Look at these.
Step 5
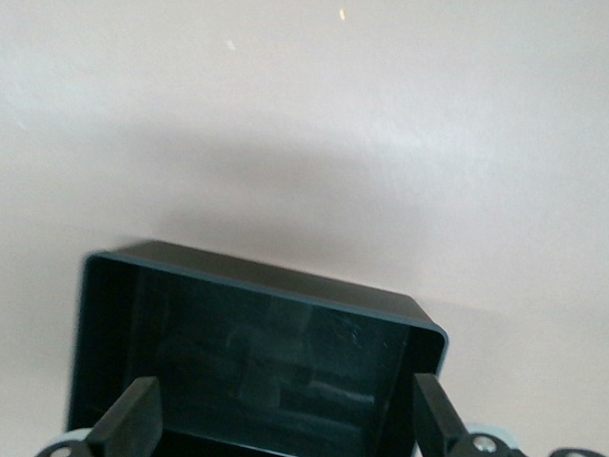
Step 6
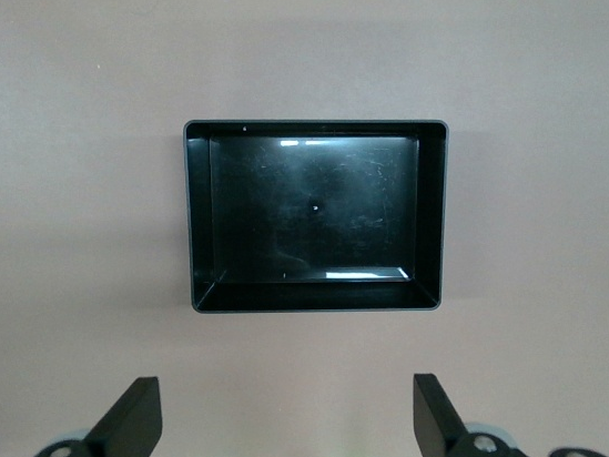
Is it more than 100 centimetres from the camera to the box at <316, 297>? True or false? false
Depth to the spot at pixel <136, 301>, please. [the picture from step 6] 66.0 centimetres
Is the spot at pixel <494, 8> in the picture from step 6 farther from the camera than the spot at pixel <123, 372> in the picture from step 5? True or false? true
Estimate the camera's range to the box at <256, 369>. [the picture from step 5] 46.7 centimetres
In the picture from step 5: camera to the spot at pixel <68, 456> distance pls 10.3 centimetres
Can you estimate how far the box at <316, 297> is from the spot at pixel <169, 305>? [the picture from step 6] 23.5 centimetres
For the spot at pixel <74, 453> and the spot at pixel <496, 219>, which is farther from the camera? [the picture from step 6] the spot at pixel <496, 219>
